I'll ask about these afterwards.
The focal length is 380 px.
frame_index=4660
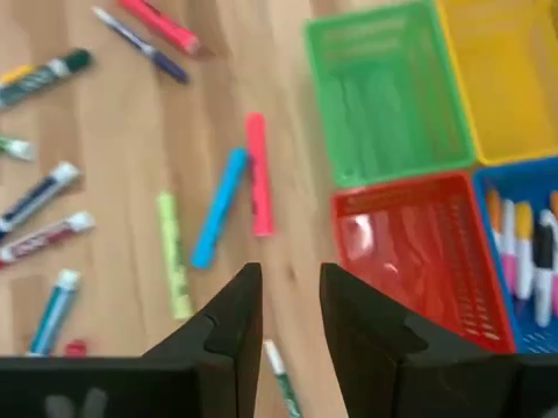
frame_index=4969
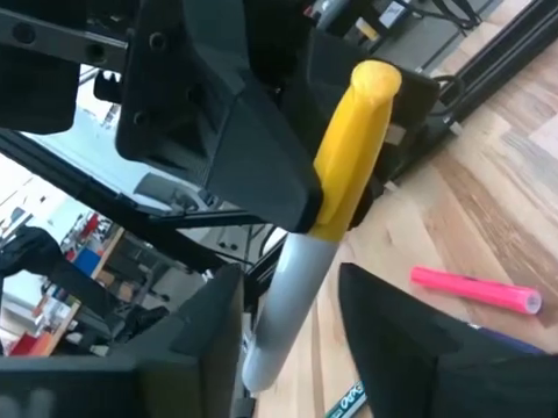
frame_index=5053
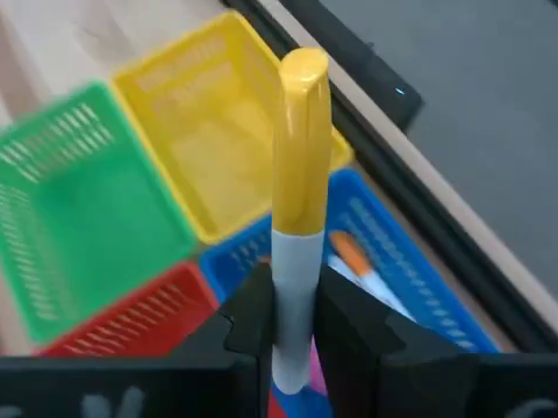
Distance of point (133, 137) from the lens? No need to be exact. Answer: 25 cm.
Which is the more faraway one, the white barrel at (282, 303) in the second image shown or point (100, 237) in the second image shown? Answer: Point (100, 237) in the second image shown.
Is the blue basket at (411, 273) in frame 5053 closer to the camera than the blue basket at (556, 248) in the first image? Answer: Yes.
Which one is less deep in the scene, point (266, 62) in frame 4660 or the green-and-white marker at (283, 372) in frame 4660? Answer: The green-and-white marker at (283, 372) in frame 4660.
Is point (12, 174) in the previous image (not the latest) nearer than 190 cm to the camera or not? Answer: No.
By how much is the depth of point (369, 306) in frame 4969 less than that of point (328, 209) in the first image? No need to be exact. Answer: 28 cm.
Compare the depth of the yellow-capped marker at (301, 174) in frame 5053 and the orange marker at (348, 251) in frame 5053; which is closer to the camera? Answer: The yellow-capped marker.
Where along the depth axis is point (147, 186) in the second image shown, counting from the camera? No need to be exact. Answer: 358 cm.
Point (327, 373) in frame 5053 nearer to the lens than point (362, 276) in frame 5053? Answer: Yes.
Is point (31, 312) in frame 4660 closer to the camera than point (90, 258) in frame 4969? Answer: Yes.
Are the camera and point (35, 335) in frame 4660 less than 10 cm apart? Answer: No.
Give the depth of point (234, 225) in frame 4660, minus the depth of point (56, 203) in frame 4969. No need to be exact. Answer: -408 cm.
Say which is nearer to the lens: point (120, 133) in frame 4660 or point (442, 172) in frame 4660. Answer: Point (442, 172) in frame 4660.
